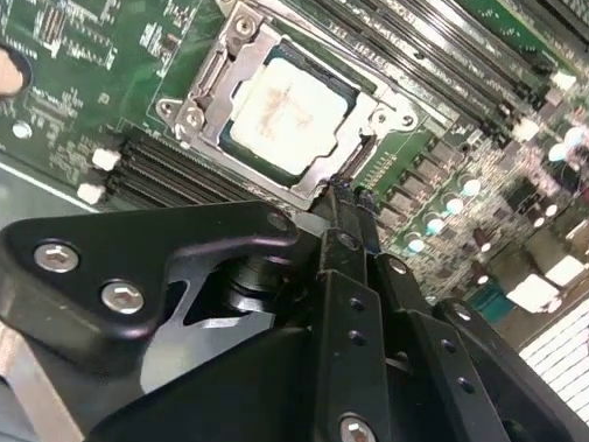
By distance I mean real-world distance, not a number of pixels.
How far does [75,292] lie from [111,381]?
0.014 m

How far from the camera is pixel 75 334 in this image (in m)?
0.065

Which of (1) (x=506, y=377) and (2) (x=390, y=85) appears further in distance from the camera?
(2) (x=390, y=85)

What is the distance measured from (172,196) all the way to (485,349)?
0.172 m

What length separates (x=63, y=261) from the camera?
0.231 ft

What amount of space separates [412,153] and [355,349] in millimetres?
158

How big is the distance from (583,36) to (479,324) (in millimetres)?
141

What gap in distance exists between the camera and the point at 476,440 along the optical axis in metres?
0.068

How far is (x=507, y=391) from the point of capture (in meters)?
0.096

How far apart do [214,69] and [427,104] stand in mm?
94

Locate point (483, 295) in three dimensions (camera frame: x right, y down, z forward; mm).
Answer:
(108, 43, 259)

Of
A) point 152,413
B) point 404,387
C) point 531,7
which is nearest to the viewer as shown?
point 152,413

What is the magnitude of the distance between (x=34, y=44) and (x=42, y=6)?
17mm

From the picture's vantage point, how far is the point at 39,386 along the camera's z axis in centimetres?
6.6

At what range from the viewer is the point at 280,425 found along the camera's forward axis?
0.066 meters

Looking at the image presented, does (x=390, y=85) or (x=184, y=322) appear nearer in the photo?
(x=184, y=322)

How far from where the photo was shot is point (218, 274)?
107 mm

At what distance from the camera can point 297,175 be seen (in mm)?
221

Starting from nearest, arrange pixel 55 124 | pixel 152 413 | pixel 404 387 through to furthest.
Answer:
pixel 152 413 → pixel 404 387 → pixel 55 124

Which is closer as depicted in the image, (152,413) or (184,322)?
(152,413)

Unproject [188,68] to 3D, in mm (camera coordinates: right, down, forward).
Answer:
(-45, -66, 202)

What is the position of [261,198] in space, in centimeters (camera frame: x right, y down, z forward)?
(-1.6, -1.1, 23.4)

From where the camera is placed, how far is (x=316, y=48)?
0.636ft
